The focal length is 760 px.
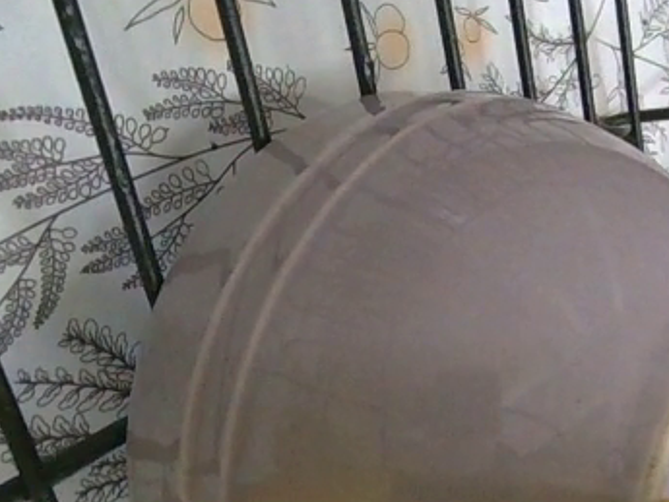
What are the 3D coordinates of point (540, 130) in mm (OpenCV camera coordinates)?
(29, -17, 103)

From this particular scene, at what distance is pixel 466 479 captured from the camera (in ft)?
0.273

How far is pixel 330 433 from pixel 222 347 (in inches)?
0.71

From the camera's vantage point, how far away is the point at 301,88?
6.43 inches

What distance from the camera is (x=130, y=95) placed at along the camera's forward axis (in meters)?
0.139

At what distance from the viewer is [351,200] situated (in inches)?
3.76

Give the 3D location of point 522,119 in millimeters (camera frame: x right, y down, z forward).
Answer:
(27, -19, 106)

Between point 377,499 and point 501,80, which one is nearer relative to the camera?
point 377,499

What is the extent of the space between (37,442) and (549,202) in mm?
95

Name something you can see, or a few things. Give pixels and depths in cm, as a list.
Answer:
- lavender bowl (429,384): 8.5 cm

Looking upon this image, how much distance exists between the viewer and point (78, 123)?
0.134 m

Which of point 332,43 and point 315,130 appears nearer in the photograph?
point 315,130

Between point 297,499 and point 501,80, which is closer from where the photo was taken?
point 297,499

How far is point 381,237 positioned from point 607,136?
4.2 centimetres

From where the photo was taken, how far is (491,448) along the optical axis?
0.083 meters

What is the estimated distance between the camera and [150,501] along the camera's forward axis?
10.6 cm

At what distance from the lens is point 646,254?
3.65 inches

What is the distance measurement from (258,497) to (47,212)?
0.219ft
